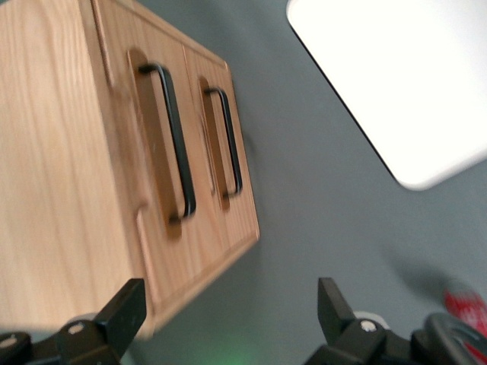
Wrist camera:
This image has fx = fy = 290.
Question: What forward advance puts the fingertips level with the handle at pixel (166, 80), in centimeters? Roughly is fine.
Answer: 16 cm

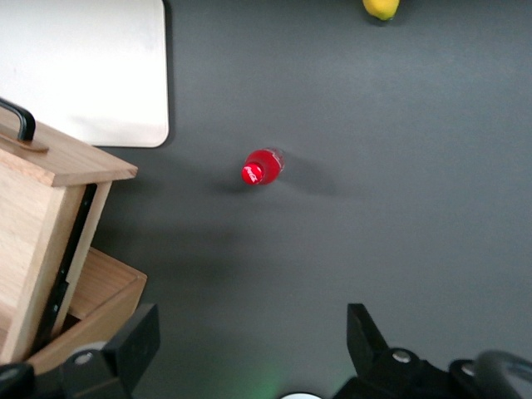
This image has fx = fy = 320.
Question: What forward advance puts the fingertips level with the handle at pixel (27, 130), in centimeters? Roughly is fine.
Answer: 20 cm

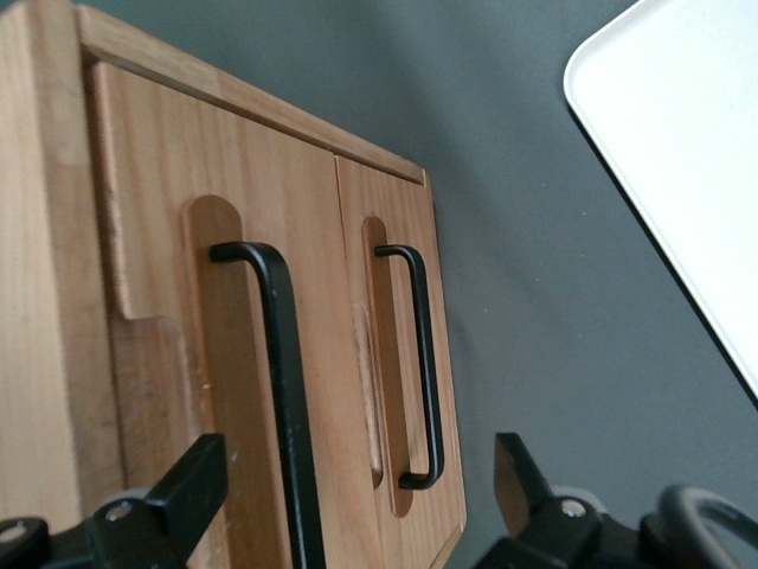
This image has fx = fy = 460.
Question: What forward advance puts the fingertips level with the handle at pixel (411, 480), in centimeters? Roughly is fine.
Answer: 15 cm

